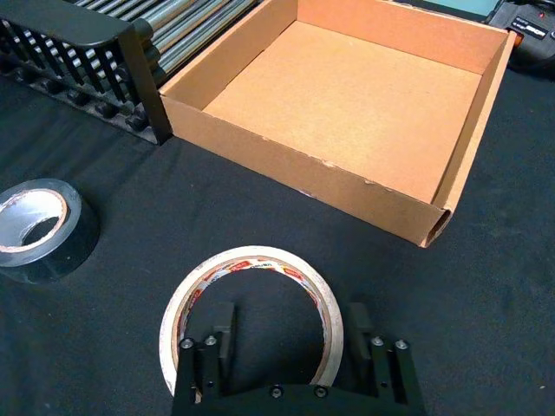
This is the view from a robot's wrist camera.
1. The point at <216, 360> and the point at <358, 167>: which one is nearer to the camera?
The point at <216, 360>.
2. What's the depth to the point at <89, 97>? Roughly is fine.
About 28 cm.
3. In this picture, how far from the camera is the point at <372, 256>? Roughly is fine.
About 20 cm.
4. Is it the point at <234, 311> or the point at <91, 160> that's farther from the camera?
The point at <91, 160>.
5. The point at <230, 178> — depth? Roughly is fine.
About 24 cm.
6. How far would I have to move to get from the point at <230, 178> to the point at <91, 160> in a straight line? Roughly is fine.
About 11 cm.
